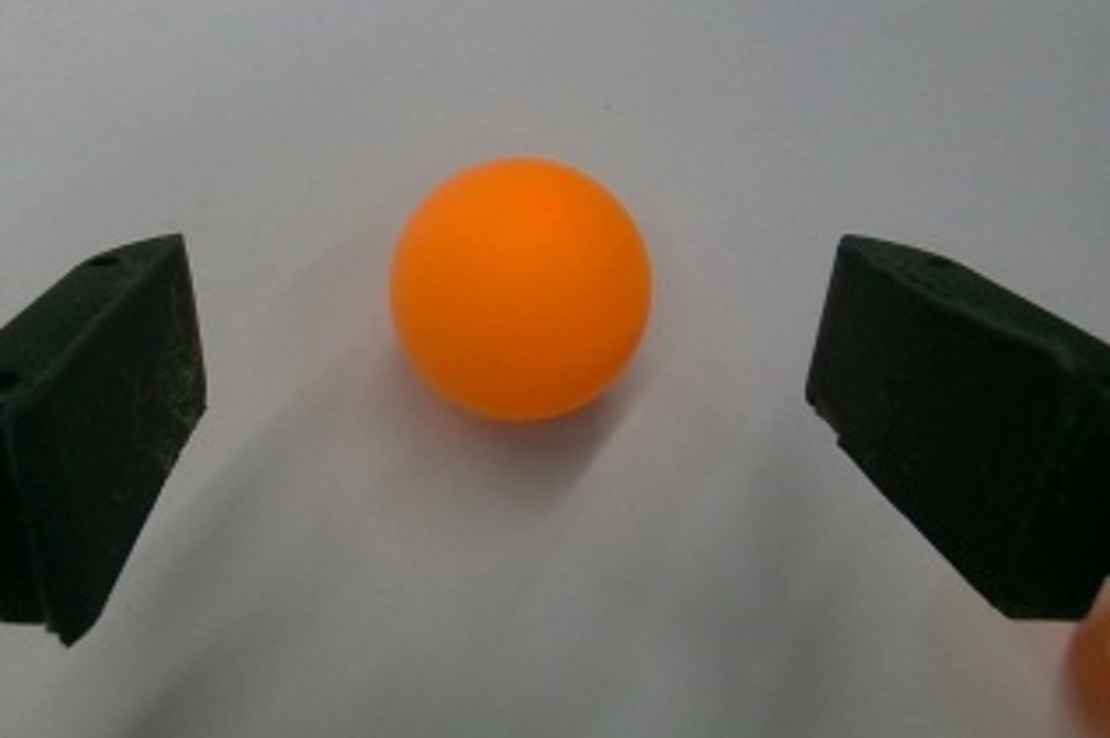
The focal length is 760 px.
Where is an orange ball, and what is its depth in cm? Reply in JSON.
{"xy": [523, 257], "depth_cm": 10.1}
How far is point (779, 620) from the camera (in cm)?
11.8
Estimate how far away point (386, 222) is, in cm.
14.5
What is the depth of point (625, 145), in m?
0.159
